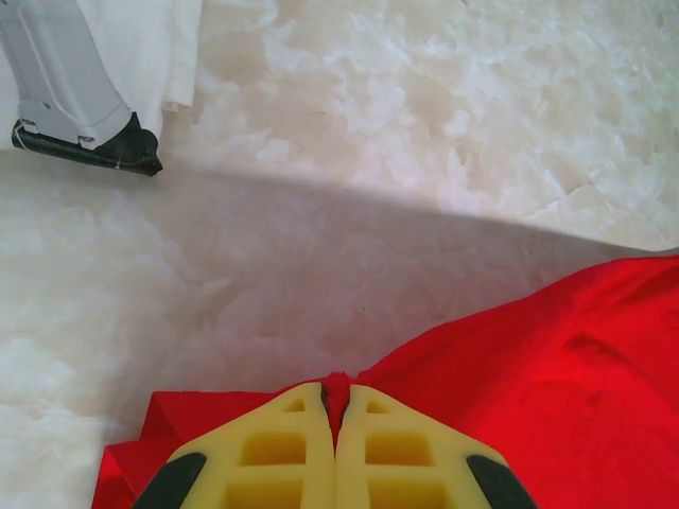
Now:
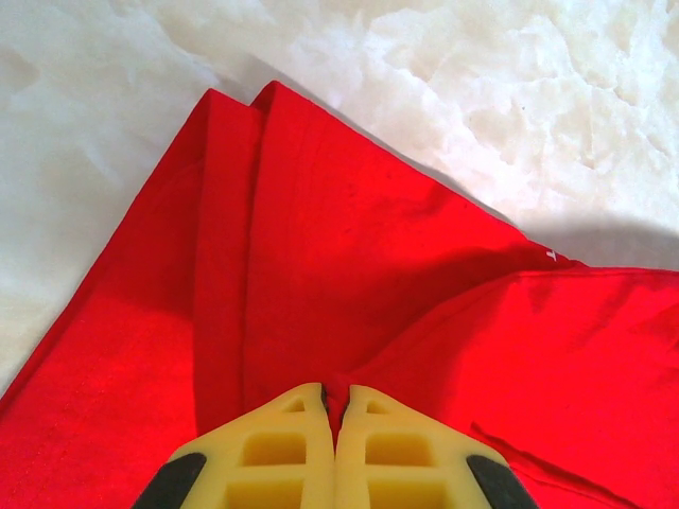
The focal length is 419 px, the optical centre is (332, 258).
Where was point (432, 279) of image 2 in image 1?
hidden
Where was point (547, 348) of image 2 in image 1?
hidden
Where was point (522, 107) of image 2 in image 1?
[362, 309]
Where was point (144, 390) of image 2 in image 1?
out of view
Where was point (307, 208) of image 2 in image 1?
hidden
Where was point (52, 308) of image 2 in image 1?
out of view
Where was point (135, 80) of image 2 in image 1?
[62, 455]
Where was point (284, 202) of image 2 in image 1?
hidden
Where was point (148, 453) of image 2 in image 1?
out of view
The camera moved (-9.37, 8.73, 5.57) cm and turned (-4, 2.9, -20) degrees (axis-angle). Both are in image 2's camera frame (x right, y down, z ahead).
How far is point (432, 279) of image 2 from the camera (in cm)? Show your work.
Same point in image 1: hidden, so can't triangulate
Depth by eye ≈ 18.3 cm
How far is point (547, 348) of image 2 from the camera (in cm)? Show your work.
Same point in image 1: hidden, so can't triangulate
Depth by eye ≈ 20.6 cm
